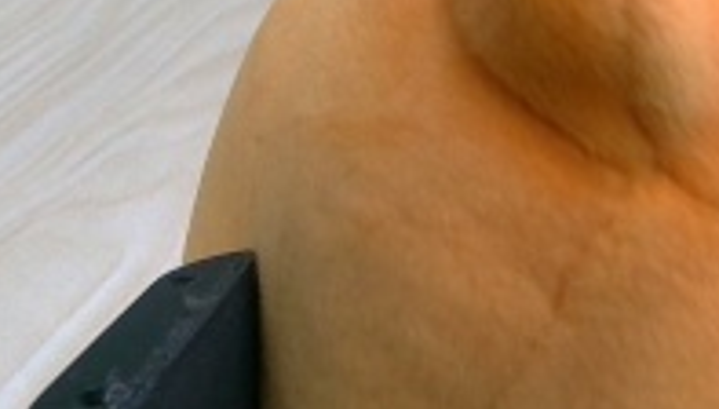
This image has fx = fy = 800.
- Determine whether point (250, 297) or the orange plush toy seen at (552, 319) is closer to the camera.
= orange plush toy seen at (552, 319)
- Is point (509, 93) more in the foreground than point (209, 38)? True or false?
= True
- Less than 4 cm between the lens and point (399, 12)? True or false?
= False
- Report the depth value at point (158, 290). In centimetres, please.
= 8.5
